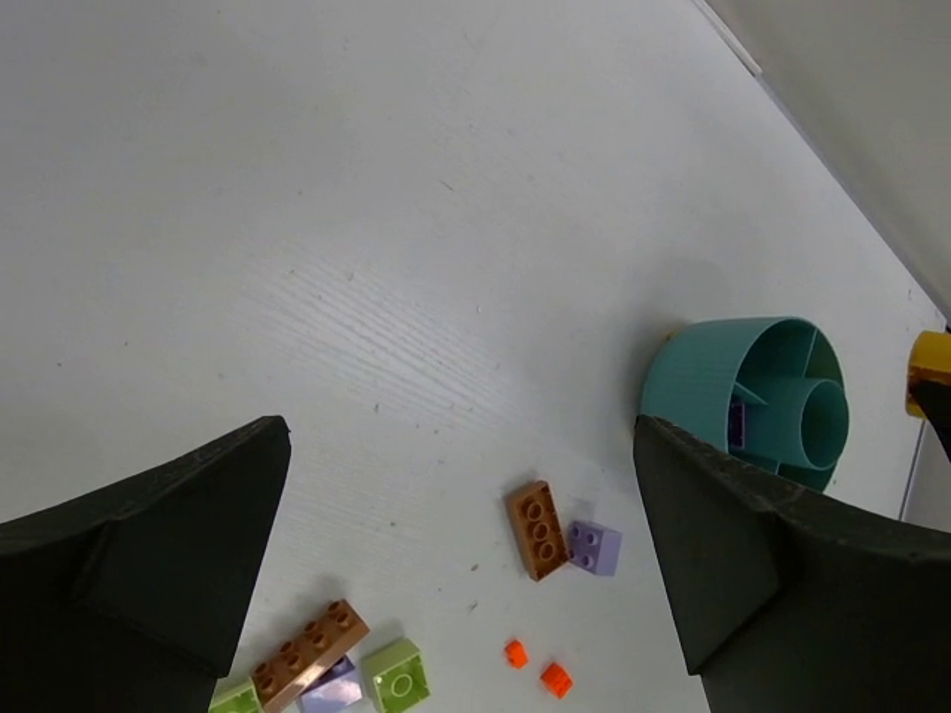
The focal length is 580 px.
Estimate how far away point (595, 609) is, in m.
0.450
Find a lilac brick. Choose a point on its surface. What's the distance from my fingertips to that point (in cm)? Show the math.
Where the fingertips would meet: pixel (456, 428), depth ≈ 14.9 cm
Lilac brick: pixel (593, 548), depth ≈ 41.3 cm
Ahead = object depth - fingertip depth = 41.3 - 14.9 = 26.4 cm
Right of the fingertips ≈ 8.7 cm
Down from the fingertips ≈ 11.5 cm
Total distance = √(ahead² + right² + down²) = √(26.4² + 8.7² + 11.5²) = 30.1 cm
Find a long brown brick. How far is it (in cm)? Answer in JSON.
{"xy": [309, 651], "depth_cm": 31.6}
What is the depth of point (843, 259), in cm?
61.9
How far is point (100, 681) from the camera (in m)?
0.079
